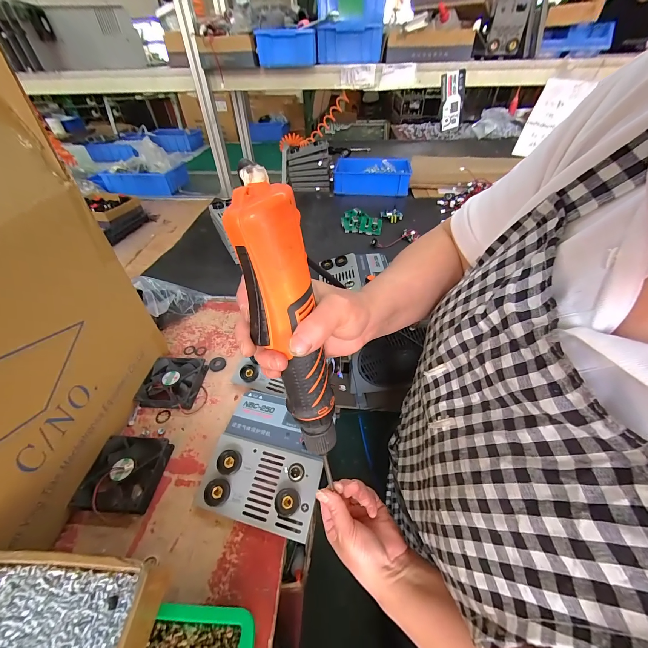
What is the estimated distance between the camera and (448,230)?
32.0 cm

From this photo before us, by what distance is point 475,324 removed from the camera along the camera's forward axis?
0.696 ft

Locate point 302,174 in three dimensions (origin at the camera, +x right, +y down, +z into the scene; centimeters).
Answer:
(-8.6, -60.4, 115.1)

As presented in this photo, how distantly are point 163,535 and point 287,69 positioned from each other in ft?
3.901

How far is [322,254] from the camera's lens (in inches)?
32.45

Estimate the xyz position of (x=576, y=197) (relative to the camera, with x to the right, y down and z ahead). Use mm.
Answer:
(157, -79, 177)

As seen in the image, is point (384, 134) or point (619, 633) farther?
point (384, 134)

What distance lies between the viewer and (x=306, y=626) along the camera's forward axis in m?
0.842

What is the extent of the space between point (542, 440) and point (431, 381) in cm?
10.4

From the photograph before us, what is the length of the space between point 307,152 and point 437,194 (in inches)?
20.75

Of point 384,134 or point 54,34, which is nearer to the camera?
point 54,34

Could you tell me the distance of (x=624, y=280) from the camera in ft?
0.456

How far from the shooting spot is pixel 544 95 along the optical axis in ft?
2.984

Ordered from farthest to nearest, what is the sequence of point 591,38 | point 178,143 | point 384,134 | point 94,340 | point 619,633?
point 384,134, point 178,143, point 591,38, point 94,340, point 619,633

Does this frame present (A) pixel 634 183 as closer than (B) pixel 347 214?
Yes

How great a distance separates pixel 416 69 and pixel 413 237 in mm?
525

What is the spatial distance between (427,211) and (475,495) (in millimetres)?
1002

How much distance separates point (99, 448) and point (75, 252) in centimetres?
27.6

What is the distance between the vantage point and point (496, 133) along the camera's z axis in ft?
5.989

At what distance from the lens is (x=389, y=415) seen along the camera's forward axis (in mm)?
1191

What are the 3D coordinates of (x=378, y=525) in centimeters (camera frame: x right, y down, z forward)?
(5.9, 22.0, 31.0)

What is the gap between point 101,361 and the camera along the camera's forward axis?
0.416 m

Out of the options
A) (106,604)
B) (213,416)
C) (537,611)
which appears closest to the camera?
(537,611)
